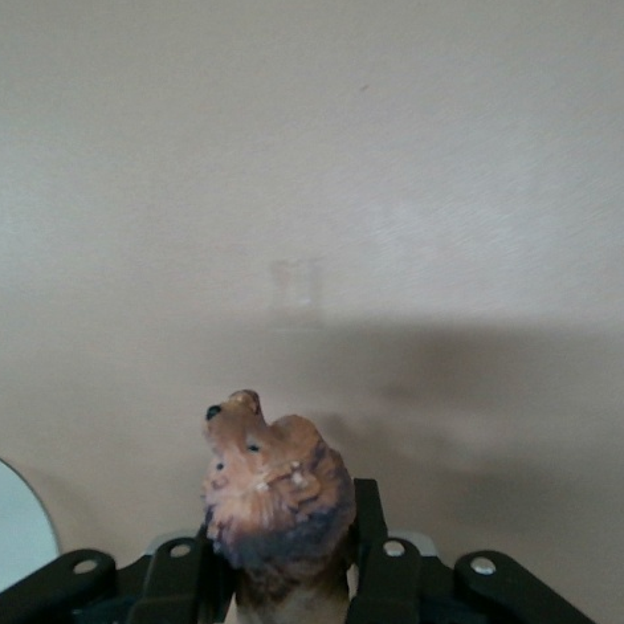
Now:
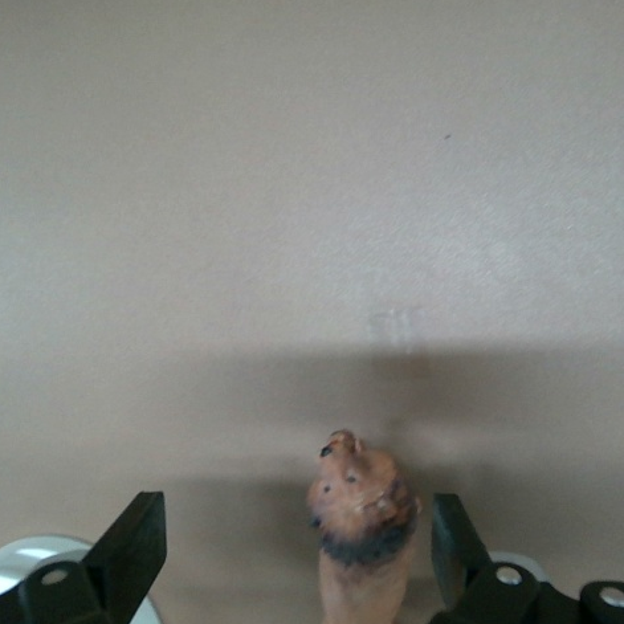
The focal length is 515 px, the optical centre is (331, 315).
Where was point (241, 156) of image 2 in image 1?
[163, 90]
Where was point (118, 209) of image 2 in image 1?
[43, 133]
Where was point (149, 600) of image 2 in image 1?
[43, 512]
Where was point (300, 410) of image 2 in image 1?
[197, 347]
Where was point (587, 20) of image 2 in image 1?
out of view
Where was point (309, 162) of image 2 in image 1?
[228, 102]
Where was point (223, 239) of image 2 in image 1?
[139, 172]
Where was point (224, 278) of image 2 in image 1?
[137, 212]
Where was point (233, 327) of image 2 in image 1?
[142, 261]
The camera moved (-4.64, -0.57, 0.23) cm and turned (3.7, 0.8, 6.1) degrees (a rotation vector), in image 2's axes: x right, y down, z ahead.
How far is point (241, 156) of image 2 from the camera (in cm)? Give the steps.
Match in image 1: (163, 90)
Lens distortion: small
Corrected for the turn = (163, 90) rotated by (-3.7, -0.8, -6.1) degrees = (138, 146)
Shift in x = 138 - 241 = -103 px
Pixels from centre = 138 - 331 = -193 px
Depth = (focal length * move right - pixels from centre * move ahead) / shift = (515 * (-4.64) - (-193) * 0.23) / (-103) = (-2389.6 - (-44.39)) / (-103) = -2345.21 / (-103) = 22.8 cm
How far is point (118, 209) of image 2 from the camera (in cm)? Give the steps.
Match in image 1: (43, 133)
Lens distortion: small
Corrected for the turn = (43, 133) rotated by (-3.7, -0.8, -6.1) degrees = (23, 200)
Shift in x = 23 - 118 = -95 px
Pixels from centre = 23 - 331 = -308 px
Depth = (focal length * move right - pixels from centre * move ahead) / shift = (515 * (-4.64) - (-308) * 0.23) / (-95) = (-2389.6 - (-70.84)) / (-95) = -2318.76 / (-95) = 24.4 cm
